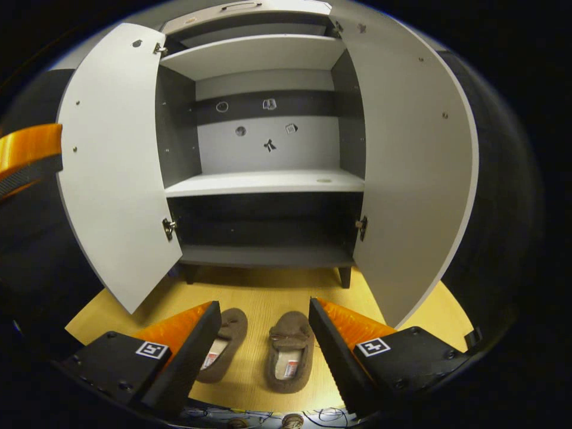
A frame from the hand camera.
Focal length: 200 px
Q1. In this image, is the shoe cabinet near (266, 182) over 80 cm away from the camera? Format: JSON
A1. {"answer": false}

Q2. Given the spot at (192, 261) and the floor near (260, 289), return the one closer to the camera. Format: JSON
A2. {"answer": "spot at (192, 261)"}

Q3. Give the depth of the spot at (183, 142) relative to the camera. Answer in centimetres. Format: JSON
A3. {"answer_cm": 47.6}

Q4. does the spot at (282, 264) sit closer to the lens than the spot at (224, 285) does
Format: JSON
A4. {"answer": true}

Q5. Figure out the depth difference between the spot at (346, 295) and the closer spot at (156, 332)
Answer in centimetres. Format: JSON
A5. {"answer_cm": 36.7}

